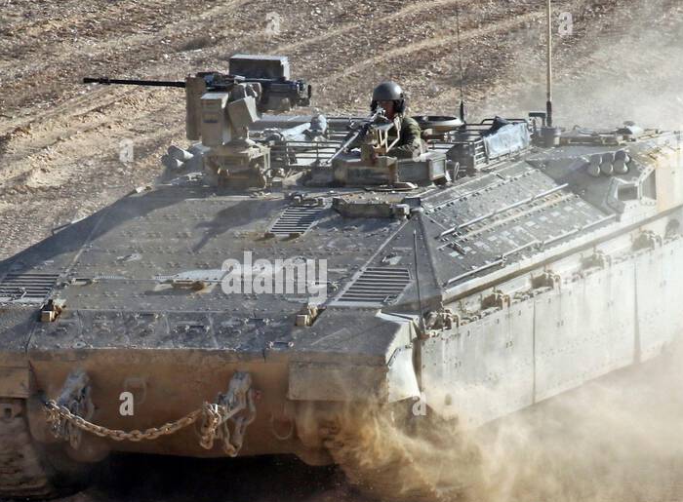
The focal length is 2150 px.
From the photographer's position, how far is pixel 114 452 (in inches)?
534

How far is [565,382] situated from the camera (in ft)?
46.2

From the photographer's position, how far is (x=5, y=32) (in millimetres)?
26255

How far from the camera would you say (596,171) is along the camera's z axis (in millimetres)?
15059

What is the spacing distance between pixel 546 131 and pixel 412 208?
2.71m

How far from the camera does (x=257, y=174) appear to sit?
47.3 ft

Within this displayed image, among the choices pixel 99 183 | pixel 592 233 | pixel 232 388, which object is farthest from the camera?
pixel 99 183

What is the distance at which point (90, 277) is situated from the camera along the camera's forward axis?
13.3m

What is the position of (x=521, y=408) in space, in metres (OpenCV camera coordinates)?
(1.14, 1.00, 13.66)

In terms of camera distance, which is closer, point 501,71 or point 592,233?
point 592,233

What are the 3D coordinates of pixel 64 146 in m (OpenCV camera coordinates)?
(-2.99, -1.13, 23.22)

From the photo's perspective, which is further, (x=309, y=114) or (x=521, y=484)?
(x=309, y=114)

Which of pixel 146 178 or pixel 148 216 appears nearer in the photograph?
pixel 148 216

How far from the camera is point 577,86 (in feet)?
79.6

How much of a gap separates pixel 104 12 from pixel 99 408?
1468cm

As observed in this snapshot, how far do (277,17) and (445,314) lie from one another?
14.3m

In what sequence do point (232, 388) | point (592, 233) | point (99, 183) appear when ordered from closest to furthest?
point (232, 388), point (592, 233), point (99, 183)

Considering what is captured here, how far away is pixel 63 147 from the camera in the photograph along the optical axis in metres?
23.2

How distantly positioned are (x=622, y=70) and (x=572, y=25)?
144cm

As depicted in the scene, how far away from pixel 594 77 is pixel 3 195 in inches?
273

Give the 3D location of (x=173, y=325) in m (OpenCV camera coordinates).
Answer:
(-0.99, 0.43, 12.55)

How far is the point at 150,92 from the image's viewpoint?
80.6ft

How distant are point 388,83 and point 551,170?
1.39 m
